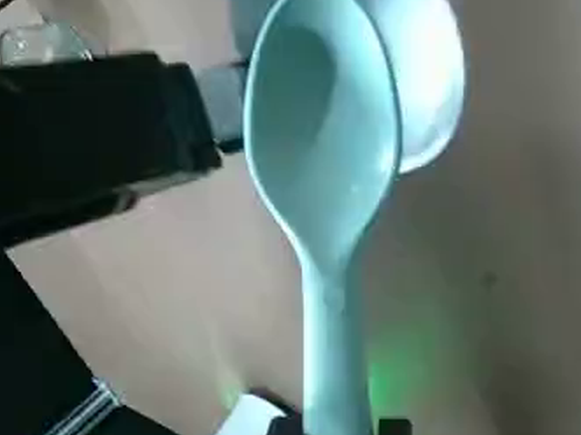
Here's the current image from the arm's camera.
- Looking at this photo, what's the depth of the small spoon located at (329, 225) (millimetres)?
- About 146 mm.
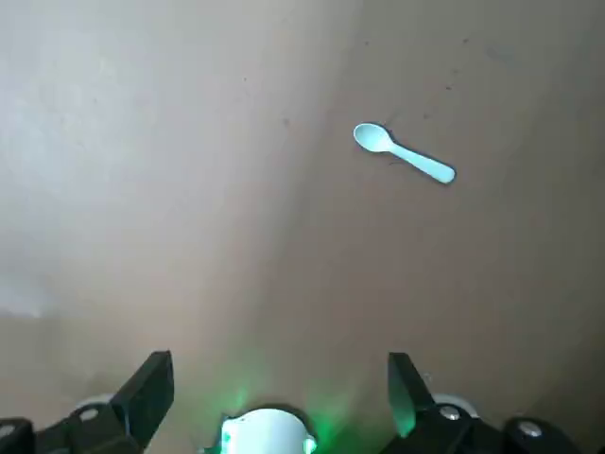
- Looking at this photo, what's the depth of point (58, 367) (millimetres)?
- About 652 mm.
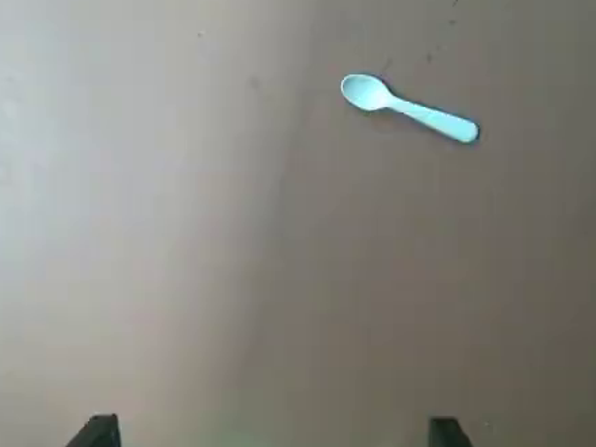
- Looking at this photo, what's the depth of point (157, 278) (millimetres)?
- About 600 mm.
